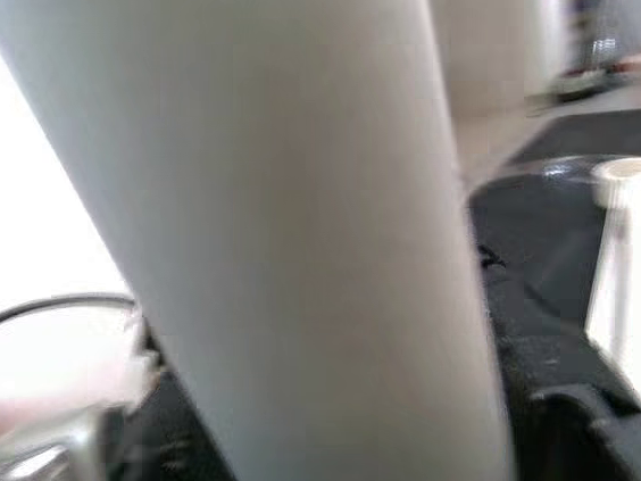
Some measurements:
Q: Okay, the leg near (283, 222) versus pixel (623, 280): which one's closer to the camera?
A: The leg near (283, 222)
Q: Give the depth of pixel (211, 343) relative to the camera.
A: About 56 mm
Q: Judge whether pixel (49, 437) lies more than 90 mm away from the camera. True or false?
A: True
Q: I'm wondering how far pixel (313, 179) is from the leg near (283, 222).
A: About 5 mm
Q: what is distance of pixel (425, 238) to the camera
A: About 53 mm
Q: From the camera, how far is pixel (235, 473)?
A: About 61 mm
